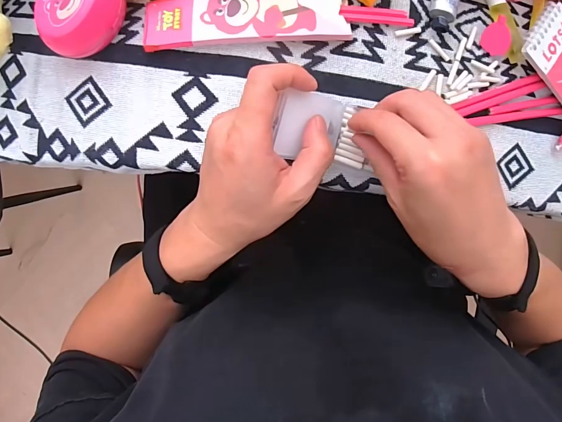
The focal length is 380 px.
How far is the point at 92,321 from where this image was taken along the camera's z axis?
333 mm

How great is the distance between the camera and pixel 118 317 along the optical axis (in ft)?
1.06

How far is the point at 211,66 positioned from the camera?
1.000 feet

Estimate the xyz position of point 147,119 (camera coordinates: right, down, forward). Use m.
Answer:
(-0.117, -0.077, 0.311)

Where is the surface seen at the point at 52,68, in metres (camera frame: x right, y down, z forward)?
(-0.217, -0.129, 0.295)

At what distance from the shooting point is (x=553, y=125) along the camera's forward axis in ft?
1.03

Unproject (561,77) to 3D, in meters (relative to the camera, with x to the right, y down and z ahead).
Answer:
(0.272, -0.126, 0.281)

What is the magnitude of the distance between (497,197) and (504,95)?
141mm

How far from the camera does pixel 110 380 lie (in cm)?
29.3

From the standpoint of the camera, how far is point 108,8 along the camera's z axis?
25.0cm

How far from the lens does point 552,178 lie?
1.076ft

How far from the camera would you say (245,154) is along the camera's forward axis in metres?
0.24

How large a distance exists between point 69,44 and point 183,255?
0.20 metres

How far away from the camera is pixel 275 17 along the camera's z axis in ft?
0.93

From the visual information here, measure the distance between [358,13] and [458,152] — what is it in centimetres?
16.1
